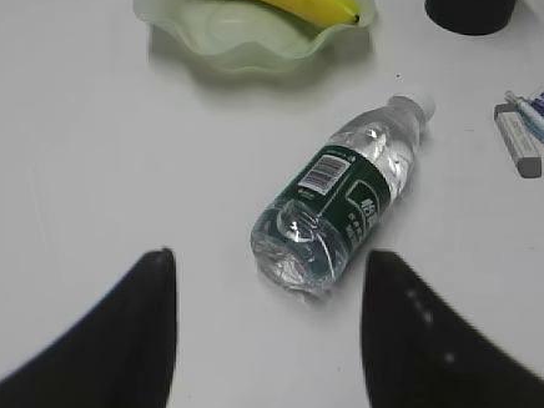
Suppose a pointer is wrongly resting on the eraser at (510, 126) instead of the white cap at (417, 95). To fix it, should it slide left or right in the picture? left
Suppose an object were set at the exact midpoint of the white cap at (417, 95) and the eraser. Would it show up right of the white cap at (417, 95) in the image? yes
